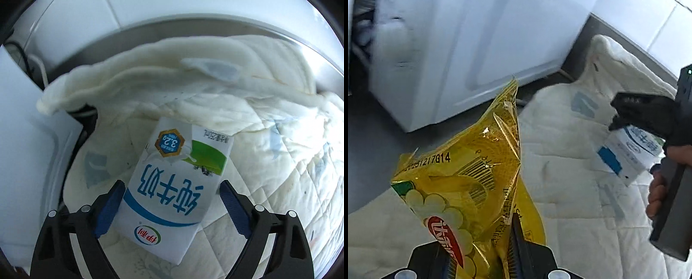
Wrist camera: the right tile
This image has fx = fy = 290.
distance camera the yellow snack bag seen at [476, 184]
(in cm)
9.4
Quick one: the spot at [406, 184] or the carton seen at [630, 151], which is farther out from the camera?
carton seen at [630, 151]
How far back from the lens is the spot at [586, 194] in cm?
30.3
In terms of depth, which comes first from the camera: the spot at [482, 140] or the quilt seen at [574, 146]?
spot at [482, 140]
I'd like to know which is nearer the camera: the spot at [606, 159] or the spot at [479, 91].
spot at [479, 91]
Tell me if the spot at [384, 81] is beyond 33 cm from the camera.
Nope.
